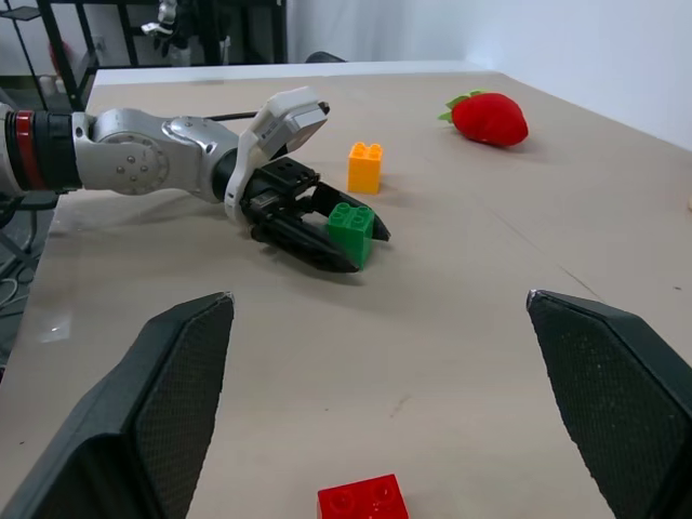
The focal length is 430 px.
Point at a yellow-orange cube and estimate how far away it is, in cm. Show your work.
Position in the image: (366, 169)
Endpoints: (363, 192), (366, 145)
Span in the image = √((366 - 363)² + (192 - 145)²) = 47 px
Actual span ≈ 4.7 cm
Distance = focal length × actual span / span in the image = 430 × 4.7 / 47 = 43.0 cm
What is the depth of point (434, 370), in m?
0.249
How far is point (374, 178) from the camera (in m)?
0.408
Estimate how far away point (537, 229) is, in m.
0.383
